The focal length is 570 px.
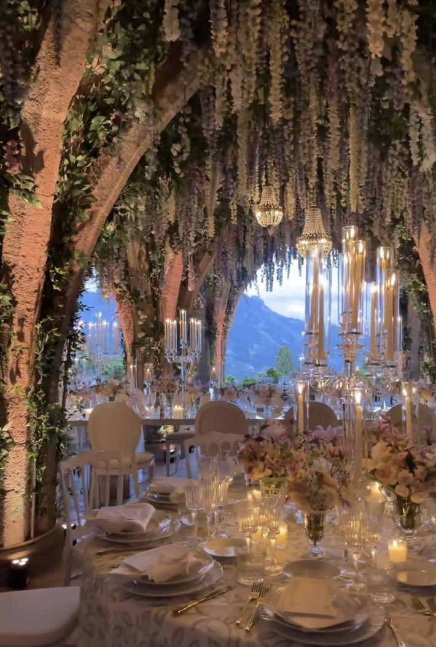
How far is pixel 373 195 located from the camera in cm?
596

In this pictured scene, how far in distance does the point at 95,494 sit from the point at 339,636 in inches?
78.9

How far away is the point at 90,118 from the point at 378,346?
2.09 metres

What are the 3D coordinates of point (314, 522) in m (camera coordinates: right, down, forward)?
(0.28, 0.58, 1.65)

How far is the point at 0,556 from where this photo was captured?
10.1ft

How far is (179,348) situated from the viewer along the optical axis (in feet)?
26.3

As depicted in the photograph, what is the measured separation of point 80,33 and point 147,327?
4.90m

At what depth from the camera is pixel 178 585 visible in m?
1.43

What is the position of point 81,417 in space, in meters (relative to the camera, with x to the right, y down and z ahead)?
(-1.38, 0.95, 5.74)

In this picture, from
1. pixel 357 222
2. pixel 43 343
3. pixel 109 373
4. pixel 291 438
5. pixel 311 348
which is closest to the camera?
pixel 291 438

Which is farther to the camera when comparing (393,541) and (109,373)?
(109,373)

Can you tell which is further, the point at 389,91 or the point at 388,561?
the point at 389,91

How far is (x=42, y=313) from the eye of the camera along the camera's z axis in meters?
3.29

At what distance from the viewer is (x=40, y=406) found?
10.7 ft

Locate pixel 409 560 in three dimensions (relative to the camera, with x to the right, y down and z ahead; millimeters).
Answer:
(548, 680, 1629)

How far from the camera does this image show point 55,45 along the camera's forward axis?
280cm

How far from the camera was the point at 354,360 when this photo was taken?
2344 millimetres

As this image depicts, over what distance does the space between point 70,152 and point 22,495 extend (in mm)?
1968

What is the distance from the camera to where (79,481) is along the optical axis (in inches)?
251

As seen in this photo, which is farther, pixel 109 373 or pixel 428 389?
pixel 109 373

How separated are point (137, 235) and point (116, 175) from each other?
2814 millimetres

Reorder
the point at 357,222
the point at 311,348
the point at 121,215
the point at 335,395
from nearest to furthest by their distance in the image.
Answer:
the point at 311,348 < the point at 121,215 < the point at 335,395 < the point at 357,222

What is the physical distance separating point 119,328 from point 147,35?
6896 mm
